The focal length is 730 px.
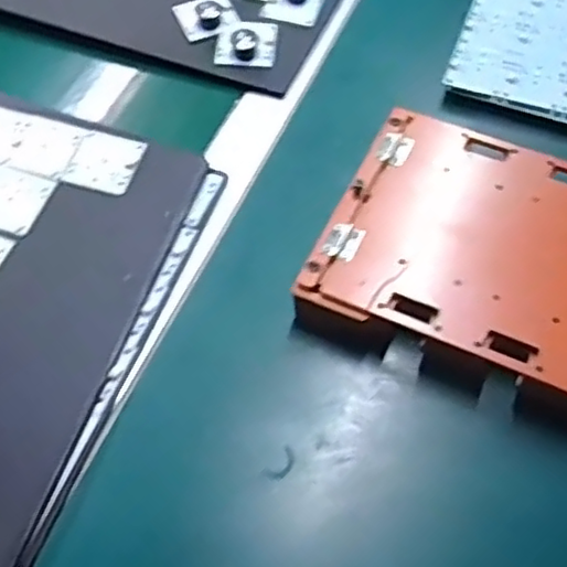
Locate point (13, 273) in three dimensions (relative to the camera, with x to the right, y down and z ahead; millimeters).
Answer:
(-172, -7, 471)

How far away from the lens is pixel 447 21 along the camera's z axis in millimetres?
583

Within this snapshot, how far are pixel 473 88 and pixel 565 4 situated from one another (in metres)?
0.121

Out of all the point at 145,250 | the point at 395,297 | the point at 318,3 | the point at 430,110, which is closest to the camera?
the point at 395,297

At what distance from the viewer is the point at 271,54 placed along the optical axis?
58.3cm

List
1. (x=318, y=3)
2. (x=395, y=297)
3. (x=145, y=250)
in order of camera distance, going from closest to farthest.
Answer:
(x=395, y=297) → (x=145, y=250) → (x=318, y=3)

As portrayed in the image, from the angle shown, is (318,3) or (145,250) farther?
(318,3)

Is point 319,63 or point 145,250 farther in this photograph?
point 319,63

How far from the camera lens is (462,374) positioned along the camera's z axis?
0.446 meters

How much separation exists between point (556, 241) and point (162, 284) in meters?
0.253

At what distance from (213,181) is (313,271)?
12.2 centimetres

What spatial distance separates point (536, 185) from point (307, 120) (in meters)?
0.185

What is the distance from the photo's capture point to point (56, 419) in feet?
1.425

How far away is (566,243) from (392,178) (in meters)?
0.118

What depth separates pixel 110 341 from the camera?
0.457 meters

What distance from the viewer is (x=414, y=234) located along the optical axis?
44.9 centimetres

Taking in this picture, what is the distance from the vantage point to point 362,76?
1.878ft

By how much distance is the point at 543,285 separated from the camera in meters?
0.428

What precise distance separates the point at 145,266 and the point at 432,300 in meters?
0.190

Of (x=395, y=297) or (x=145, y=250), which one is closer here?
(x=395, y=297)

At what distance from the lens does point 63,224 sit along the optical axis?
49.0 cm

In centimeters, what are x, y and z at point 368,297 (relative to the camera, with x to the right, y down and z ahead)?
(5.2, 0.8, 43.5)

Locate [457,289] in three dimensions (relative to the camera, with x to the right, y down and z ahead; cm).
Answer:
(10.4, 0.3, 43.1)
